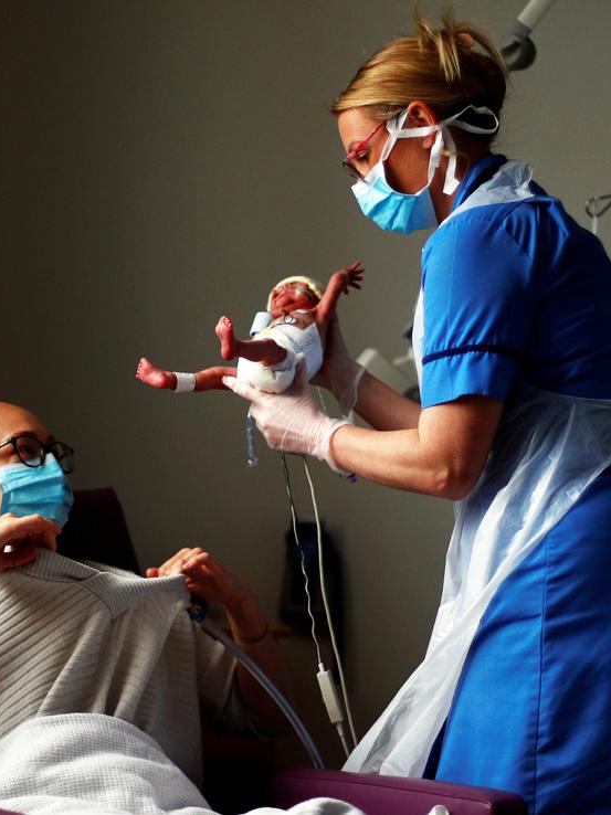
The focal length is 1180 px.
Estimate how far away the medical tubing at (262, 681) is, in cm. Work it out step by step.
Opposite edges: (193, 601), (324, 762)
Physical size ≈ 30.8 cm
Size in the image = √((324 − 193)² + (762 − 601)²) = 208 px
Depth = focal length × physical size / size in the image = 1180 × 30.8 / 208 = 174.7 cm
